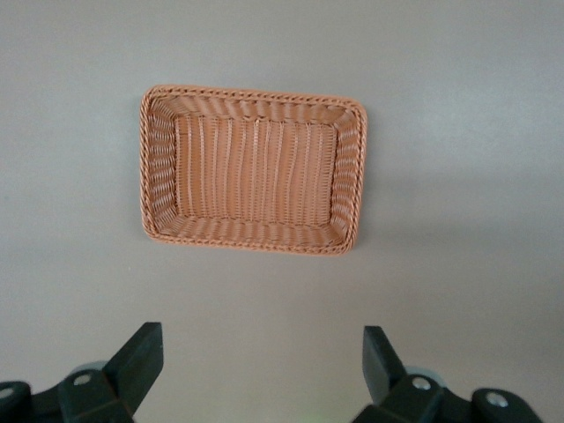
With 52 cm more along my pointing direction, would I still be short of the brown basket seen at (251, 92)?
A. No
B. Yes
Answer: A
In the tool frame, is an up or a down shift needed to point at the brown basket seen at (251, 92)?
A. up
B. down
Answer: A
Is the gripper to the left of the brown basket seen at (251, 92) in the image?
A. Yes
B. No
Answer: B
